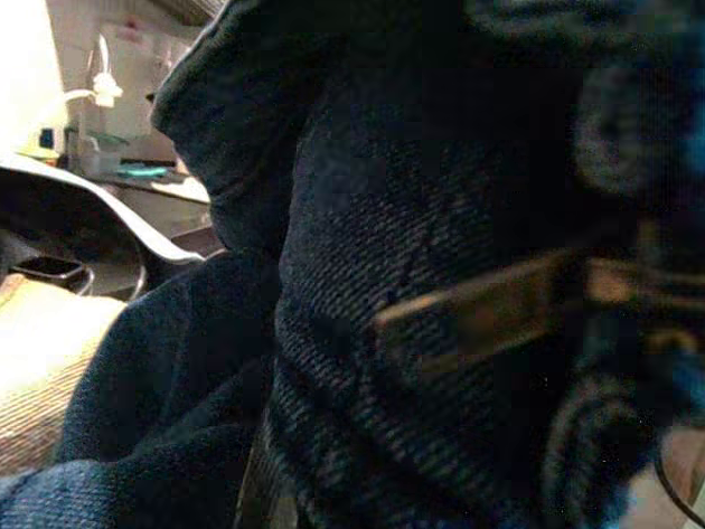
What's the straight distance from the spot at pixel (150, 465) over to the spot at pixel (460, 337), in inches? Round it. 2 inches
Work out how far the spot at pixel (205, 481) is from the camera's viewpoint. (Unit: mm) 63 millimetres
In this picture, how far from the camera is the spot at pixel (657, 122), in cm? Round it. 5 centimetres
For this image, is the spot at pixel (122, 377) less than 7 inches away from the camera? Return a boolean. true
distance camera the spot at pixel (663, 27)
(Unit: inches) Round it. 2 inches
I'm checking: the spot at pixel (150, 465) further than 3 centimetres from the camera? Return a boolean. true
